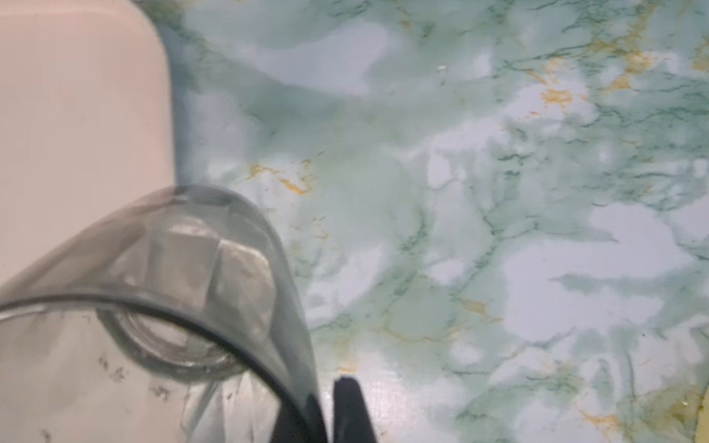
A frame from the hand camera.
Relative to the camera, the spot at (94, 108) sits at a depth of 8.0 in.
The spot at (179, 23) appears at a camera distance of 7.9 in.
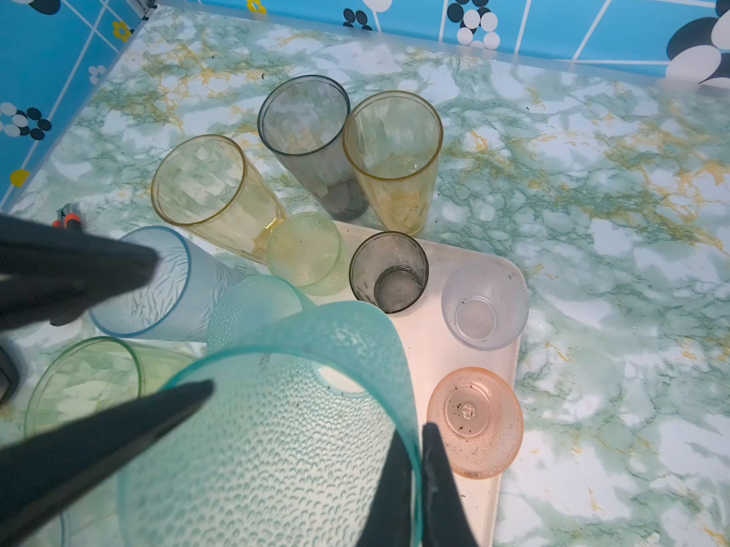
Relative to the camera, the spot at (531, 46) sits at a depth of 16.6 in.
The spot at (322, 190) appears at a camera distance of 12.7 in.
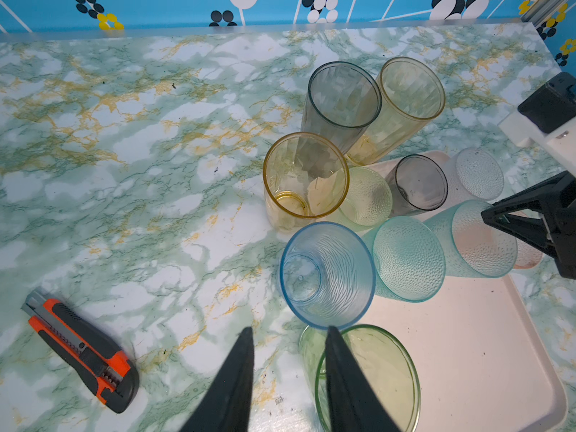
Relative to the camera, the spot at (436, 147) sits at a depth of 16.8 in.
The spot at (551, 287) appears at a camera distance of 15.3 in.
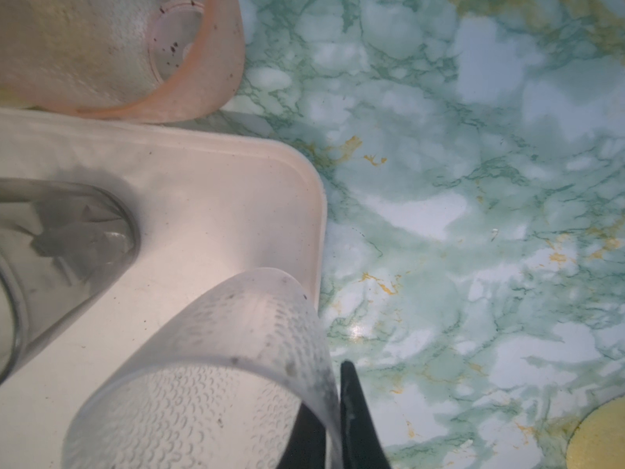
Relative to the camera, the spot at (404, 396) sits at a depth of 7.9 in.
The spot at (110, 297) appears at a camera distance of 6.7 in.
